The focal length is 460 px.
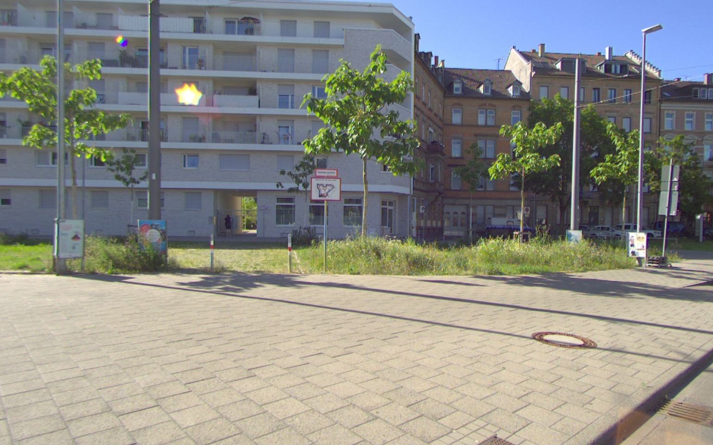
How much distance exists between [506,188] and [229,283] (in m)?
48.5

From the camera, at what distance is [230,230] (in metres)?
37.8

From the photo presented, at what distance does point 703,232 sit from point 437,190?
2484 cm

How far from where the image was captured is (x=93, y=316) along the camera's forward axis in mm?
6265

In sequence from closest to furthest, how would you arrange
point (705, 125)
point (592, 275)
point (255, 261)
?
point (592, 275) → point (255, 261) → point (705, 125)

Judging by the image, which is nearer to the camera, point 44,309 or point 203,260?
point 44,309

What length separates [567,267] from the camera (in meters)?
14.1

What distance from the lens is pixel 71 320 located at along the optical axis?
6087mm

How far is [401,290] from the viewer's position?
29.5 ft

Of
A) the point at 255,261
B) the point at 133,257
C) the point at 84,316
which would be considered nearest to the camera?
the point at 84,316

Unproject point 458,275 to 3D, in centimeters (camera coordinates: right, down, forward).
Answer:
(255, 129, 1140)

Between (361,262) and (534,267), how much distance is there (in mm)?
5181

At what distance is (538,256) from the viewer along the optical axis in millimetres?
15128

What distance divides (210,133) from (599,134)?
30.2m

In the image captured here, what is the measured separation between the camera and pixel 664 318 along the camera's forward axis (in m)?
7.23

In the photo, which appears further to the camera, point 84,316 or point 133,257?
point 133,257

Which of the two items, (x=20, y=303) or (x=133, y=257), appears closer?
(x=20, y=303)

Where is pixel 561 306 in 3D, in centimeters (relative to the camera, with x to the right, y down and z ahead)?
(356, 140, 787)

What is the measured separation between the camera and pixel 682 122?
54.6 m

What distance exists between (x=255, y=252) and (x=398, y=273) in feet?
25.6

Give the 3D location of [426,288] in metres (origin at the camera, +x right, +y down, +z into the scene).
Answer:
(1.44, 1.30, 9.28)

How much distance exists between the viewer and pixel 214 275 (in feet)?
34.7

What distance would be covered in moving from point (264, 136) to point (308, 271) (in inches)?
1067
